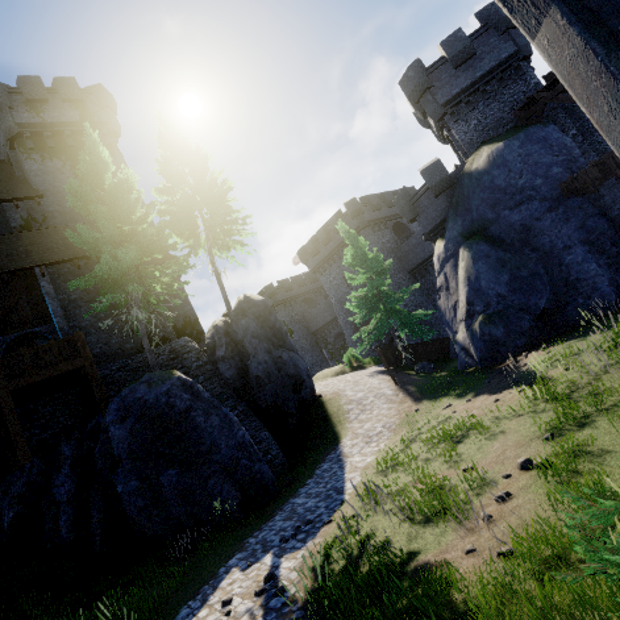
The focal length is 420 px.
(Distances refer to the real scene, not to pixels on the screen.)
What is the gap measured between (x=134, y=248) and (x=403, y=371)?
17.1m

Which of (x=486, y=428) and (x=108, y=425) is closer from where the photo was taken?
(x=486, y=428)

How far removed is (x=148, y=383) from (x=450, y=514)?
38.6 feet

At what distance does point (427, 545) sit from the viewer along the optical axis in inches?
289

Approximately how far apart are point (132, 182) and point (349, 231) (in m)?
14.8

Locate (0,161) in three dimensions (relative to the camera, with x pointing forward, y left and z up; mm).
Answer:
(26377, 20785, 9994)

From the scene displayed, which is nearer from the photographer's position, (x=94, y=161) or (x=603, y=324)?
(x=603, y=324)

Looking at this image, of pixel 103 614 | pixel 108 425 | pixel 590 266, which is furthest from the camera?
pixel 590 266

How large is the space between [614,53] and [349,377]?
27084 millimetres

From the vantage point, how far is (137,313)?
17750 millimetres

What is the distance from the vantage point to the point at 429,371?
25.6 m

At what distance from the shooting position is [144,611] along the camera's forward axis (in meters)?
9.79

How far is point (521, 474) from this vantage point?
825 cm

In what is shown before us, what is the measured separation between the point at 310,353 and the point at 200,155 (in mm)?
37501

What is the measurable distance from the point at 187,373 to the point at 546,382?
1530 centimetres

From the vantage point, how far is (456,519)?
7566 mm

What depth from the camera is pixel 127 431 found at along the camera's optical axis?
1521 centimetres

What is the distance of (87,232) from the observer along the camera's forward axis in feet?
55.7

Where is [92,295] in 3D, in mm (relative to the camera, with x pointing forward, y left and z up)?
(20460, 11017, 743)

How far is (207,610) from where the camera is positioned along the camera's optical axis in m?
8.97

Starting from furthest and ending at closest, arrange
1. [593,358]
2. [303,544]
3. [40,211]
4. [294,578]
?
1. [40,211]
2. [593,358]
3. [303,544]
4. [294,578]

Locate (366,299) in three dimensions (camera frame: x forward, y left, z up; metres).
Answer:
(28.28, -3.65, 0.73)

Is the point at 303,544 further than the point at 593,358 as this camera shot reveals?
No
